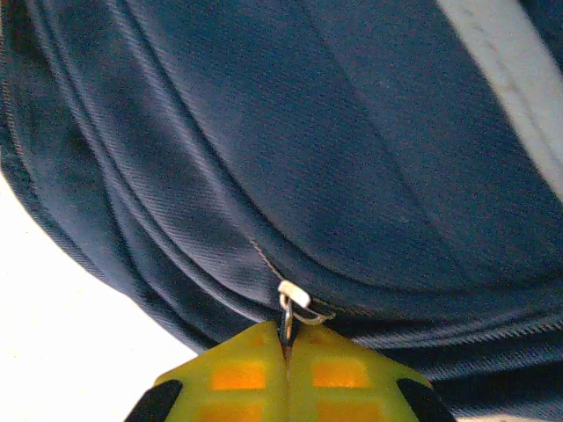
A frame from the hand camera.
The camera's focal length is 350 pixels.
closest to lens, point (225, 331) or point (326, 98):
point (326, 98)
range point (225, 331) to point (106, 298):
10.5 cm
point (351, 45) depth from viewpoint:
6.8 cm
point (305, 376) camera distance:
6.4 cm
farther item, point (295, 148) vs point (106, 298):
point (106, 298)
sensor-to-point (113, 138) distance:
10.1 cm
